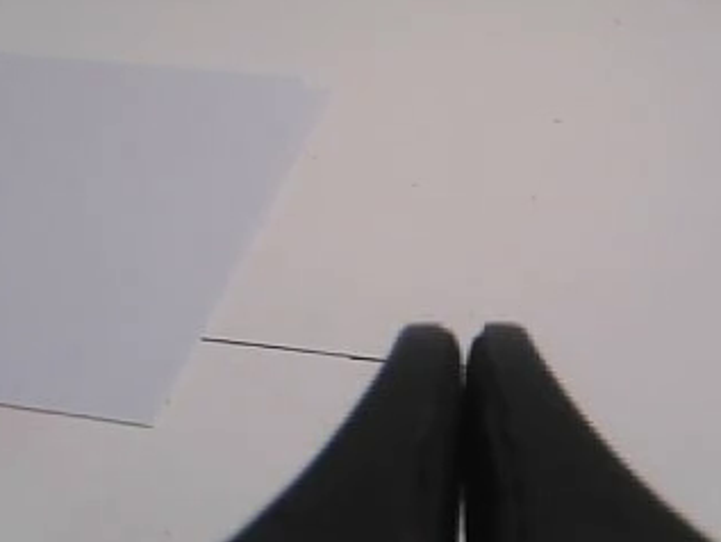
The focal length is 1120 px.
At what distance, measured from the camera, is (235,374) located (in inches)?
14.79

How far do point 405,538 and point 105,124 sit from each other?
1.443ft

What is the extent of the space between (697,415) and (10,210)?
0.267 meters

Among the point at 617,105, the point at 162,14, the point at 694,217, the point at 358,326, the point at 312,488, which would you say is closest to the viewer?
the point at 312,488

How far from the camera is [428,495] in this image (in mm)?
83

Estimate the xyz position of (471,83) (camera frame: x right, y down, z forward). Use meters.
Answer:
(0.052, -0.088, 0.520)

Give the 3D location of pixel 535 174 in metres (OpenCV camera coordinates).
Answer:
(0.073, -0.040, 0.462)

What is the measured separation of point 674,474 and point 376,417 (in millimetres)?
267

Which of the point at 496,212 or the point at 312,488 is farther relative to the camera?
the point at 496,212

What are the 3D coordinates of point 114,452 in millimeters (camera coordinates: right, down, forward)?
(-73, 53, 353)

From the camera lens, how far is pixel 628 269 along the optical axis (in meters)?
0.414

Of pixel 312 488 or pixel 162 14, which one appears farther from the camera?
pixel 162 14

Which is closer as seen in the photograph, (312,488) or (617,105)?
(312,488)

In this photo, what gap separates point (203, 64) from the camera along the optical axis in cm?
53.4

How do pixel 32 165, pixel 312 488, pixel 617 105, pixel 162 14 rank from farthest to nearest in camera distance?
pixel 162 14 → pixel 617 105 → pixel 32 165 → pixel 312 488

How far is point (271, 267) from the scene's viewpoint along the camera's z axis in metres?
0.416

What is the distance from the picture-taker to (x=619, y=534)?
0.076 meters

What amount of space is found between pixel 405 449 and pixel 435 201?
36.1 centimetres

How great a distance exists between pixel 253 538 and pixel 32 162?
1.371ft

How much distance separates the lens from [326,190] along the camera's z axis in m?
0.453

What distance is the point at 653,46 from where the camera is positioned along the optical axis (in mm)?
547

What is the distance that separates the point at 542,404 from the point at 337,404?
27.0 cm

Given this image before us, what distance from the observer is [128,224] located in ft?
1.436
